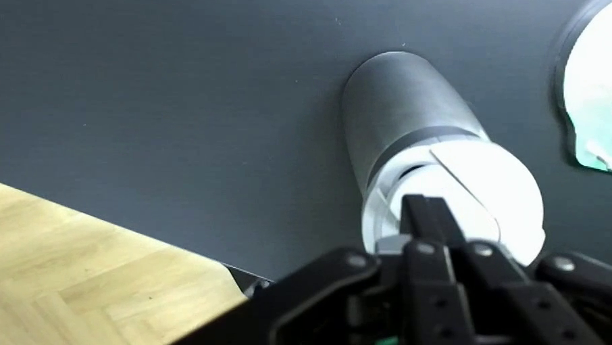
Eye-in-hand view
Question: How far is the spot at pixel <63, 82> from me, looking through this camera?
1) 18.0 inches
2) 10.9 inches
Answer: 1

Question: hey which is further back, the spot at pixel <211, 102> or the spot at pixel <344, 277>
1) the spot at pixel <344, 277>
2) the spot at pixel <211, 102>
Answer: 2

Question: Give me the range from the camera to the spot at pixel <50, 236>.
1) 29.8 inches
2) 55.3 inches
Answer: 2

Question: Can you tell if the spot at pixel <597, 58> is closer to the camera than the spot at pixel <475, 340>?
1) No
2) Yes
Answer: 1

